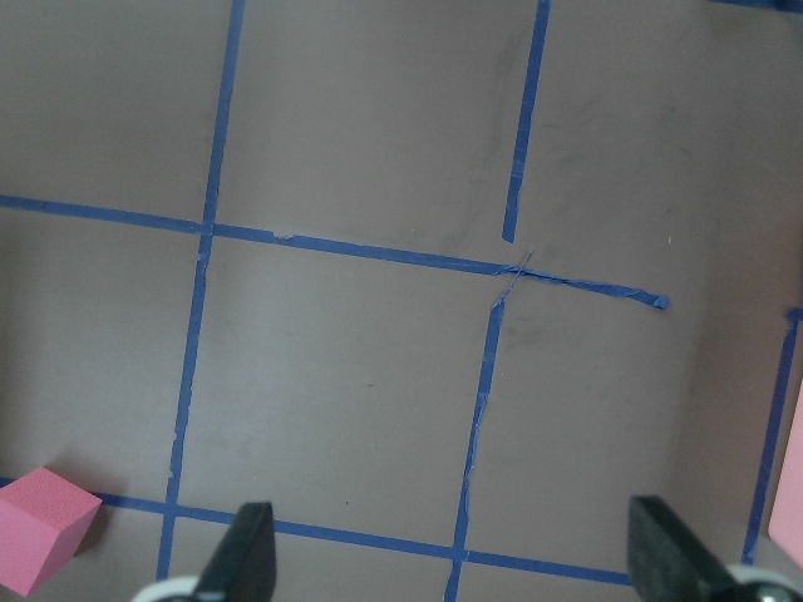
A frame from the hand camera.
Input: the pink cube seen at x=45, y=513 less than 33 inches from the end effector fingertips
Output: yes
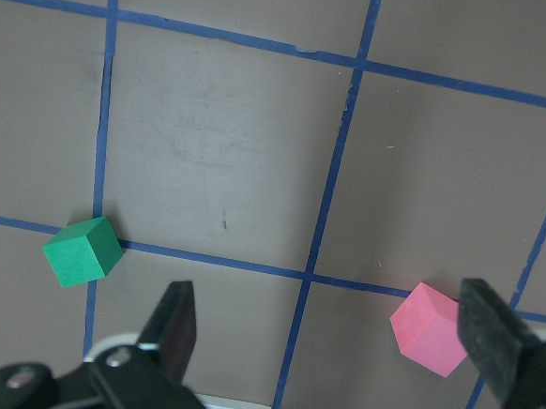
Input: the pink cube seen at x=424, y=322 less than 18 inches from the end effector fingertips
Output: yes
